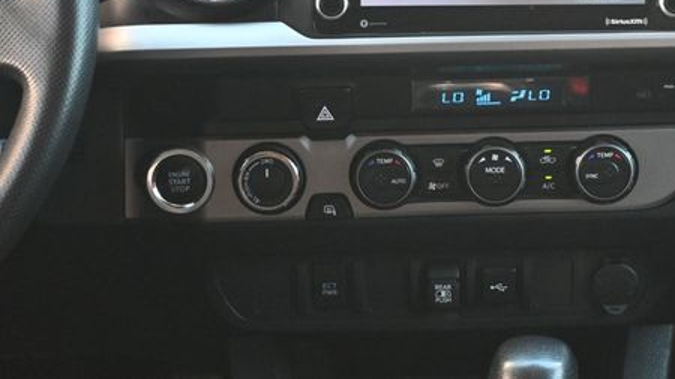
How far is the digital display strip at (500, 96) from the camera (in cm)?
97.7
